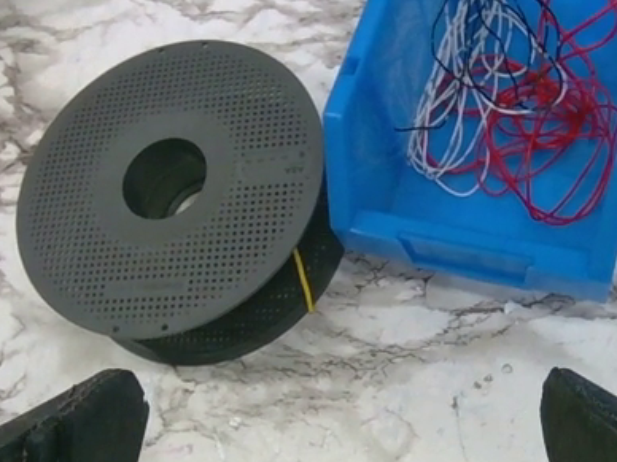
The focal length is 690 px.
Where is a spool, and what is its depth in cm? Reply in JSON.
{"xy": [178, 245], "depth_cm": 38.9}
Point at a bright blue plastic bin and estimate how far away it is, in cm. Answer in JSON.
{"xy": [474, 237], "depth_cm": 36.5}
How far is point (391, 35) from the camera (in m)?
0.374
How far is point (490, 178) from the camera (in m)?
0.430
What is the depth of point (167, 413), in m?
0.429
